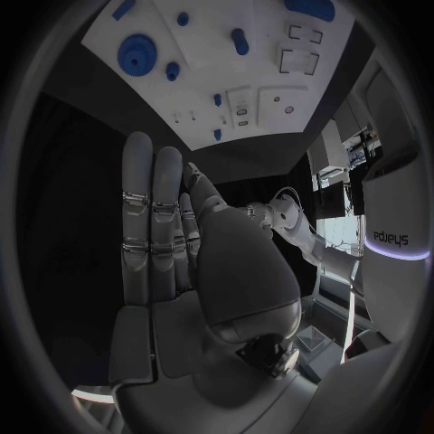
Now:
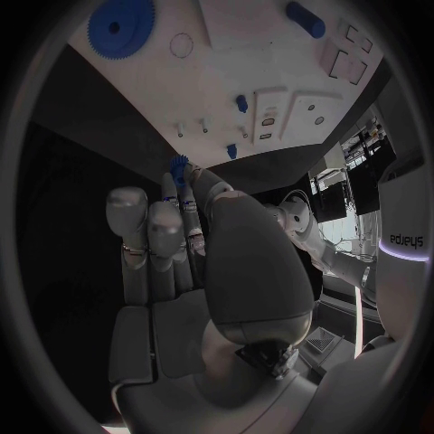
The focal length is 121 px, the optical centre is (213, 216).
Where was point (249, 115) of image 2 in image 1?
[226, 107]
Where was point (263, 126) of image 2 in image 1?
[238, 115]
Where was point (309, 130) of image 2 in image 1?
[283, 119]
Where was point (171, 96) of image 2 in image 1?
[169, 96]
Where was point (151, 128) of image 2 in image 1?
[157, 116]
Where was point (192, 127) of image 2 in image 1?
[185, 116]
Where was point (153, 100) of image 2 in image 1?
[158, 99]
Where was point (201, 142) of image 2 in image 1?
[193, 127]
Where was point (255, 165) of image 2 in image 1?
[242, 149]
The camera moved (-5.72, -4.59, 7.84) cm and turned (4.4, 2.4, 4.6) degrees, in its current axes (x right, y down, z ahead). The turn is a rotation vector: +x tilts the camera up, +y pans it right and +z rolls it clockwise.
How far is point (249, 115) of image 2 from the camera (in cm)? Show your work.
In image 1: (226, 107)
Lens distortion: too large to triangulate
Estimated depth ≈ 17.2 cm
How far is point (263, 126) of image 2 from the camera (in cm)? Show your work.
In image 1: (238, 115)
Lens distortion: too large to triangulate
Estimated depth ≈ 18.7 cm
